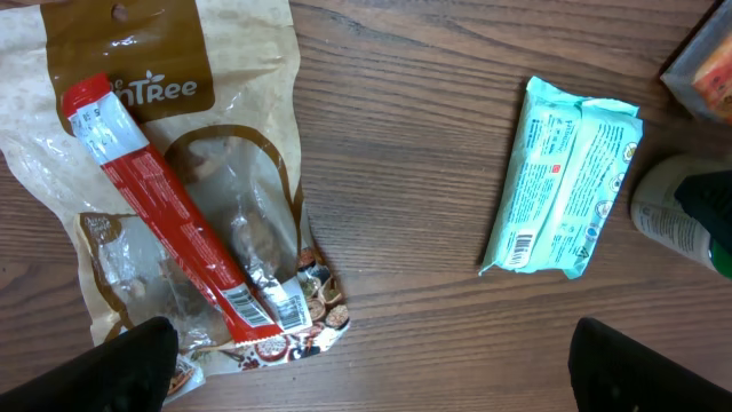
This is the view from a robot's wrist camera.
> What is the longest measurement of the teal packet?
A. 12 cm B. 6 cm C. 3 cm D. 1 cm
A
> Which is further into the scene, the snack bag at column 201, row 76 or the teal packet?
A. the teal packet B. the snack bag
A
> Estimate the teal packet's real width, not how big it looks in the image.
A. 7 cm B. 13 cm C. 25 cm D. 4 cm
A
